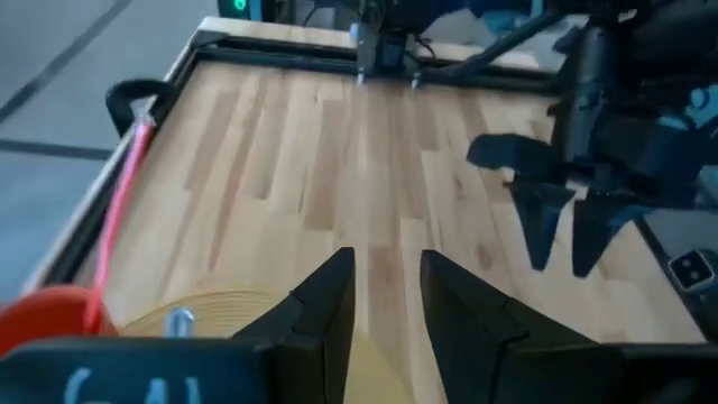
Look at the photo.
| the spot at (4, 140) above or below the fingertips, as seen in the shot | Above. |
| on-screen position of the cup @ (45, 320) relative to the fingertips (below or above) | Below. |
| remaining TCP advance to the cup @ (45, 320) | 0.138 m. |
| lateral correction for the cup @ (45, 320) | 0.260 m to the left. |
